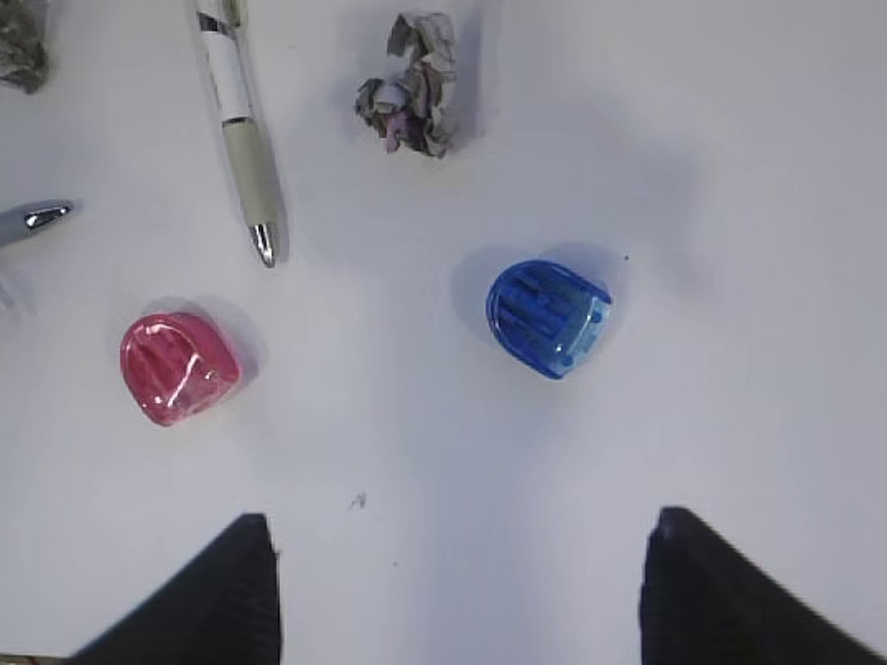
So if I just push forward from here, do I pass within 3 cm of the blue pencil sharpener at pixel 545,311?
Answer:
No
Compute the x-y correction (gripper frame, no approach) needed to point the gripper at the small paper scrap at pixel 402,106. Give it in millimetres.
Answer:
Left 14 mm; up 39 mm
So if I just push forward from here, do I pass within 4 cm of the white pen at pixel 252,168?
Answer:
No
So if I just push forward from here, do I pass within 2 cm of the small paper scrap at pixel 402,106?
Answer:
No
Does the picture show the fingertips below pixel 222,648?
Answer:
No
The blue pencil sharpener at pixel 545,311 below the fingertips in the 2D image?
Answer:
No
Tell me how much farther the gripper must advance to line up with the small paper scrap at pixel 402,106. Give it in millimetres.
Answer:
Roughly 189 mm
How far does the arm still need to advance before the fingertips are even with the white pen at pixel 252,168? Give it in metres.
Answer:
Roughly 0.205 m
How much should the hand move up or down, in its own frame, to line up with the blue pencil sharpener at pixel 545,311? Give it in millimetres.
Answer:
Down 27 mm
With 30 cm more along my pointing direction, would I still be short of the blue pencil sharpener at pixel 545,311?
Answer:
No
